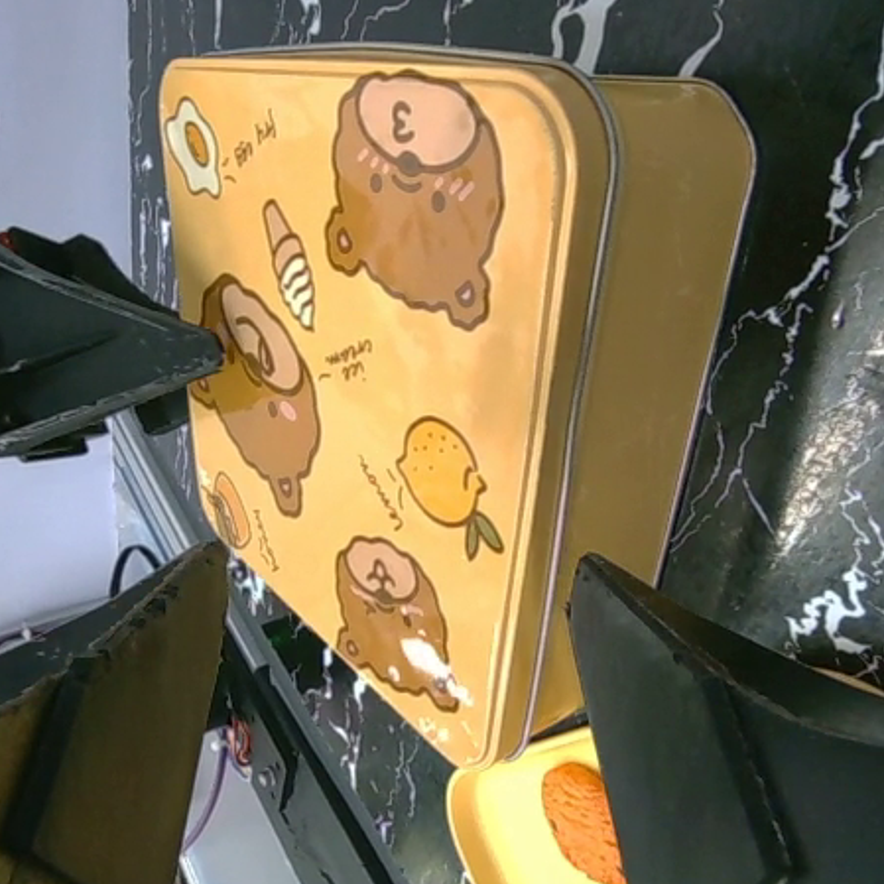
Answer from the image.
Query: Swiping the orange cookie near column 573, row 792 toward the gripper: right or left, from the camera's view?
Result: left
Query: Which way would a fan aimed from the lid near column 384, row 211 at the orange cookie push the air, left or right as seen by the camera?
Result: right
